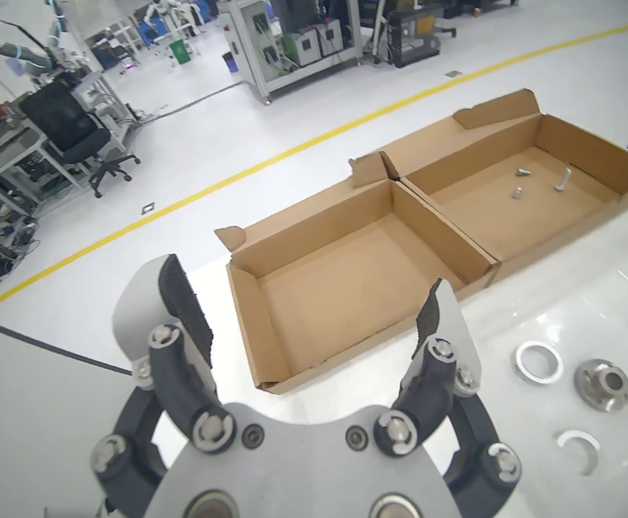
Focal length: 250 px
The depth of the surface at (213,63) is 411.4 cm.
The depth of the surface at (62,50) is 258.8 cm.
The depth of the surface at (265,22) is 229.9 cm.
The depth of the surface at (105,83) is 310.2 cm.
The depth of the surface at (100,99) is 279.3 cm.
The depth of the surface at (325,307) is 38.5 cm.
